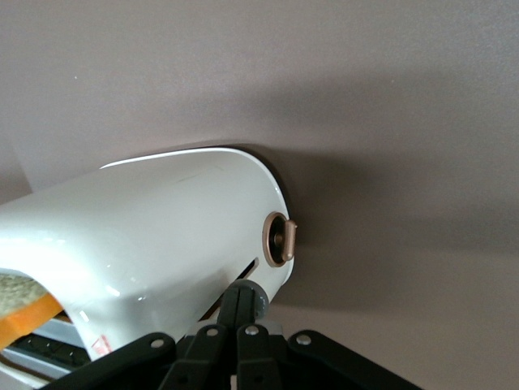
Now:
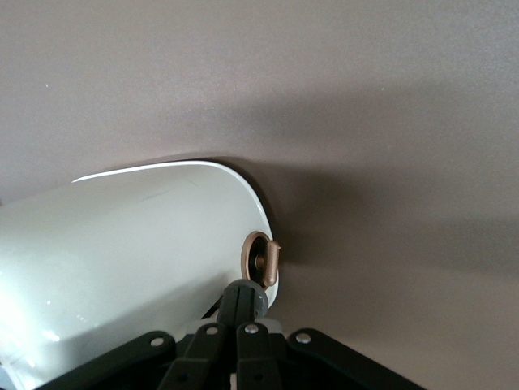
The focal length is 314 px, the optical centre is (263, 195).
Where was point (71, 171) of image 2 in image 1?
[98, 158]
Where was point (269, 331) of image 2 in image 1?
on the gripper
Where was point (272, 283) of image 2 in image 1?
[289, 258]
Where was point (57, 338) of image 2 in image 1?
[117, 293]
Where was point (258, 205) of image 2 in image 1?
[276, 189]
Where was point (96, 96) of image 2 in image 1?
[122, 87]
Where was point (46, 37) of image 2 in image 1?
[76, 32]
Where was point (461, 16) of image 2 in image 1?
[466, 14]
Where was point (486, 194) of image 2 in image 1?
[486, 177]
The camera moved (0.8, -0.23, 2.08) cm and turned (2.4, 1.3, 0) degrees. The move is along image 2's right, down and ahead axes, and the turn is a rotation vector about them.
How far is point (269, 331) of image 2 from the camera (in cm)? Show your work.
Match in image 1: it moves with the camera, so can't triangulate
Estimated depth ≈ 11.0 cm
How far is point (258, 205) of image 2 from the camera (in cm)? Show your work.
Match in image 1: (276, 189)
Lens distortion: small
Corrected for the turn = (276, 189) rotated by (-2.4, -1.3, 0) degrees = (269, 202)
Shift in x = 269 − 258 = 11 px
Pixels from centre = 269 − 263 = 6 px
Depth = (focal length × move right − pixels from centre × move ahead) / shift = (314 × 0.8 − 6 × 2.08) / 11 = (251.2 − 12.48) / 11 = 238.72 / 11 = 21.7 cm
